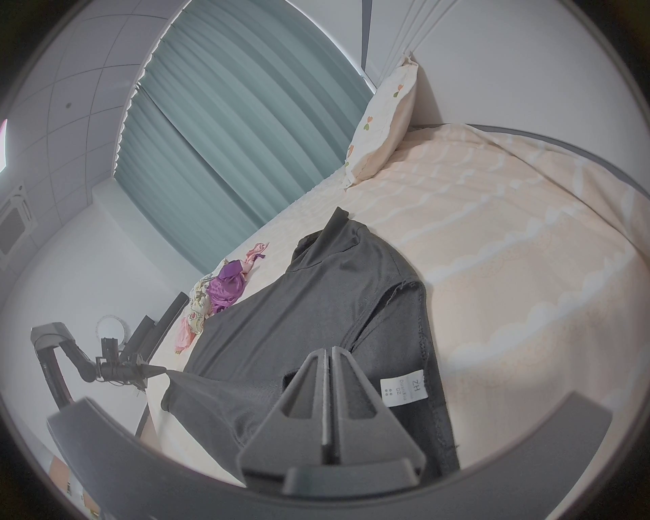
<question>Guess how far the spot at pixel (200, 354) is from the lens. Answer in metres.</question>
<answer>0.350</answer>
<question>Give the depth of the spot at pixel (342, 120) relative to the camera. Answer in metres.</question>
<answer>1.149</answer>
<question>is the spot at pixel (300, 194) further away than 0.8 m from cam
(Y/N)</question>
<answer>Y.</answer>
<question>How far from the camera would you say the spot at pixel (343, 254) is in metres?</question>
<answer>0.255</answer>
<question>How far away does the spot at pixel (407, 280) sit from the point where this was shot in metres?</question>
<answer>0.145</answer>
